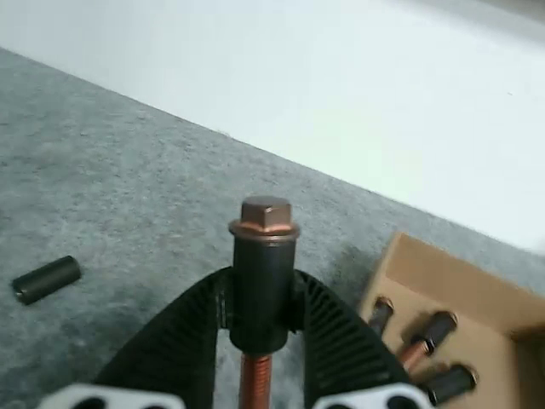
point 248,35 camera depth: 424 mm
direct distance point 312,33–point 308,104: 74 mm
point 327,28 or point 465,338 farther away: Point 327,28
depth to point 2,333: 210 mm
measured distance point 465,338 to point 433,74: 253 mm
point 2,333 ↔ point 248,35 distance: 354 mm
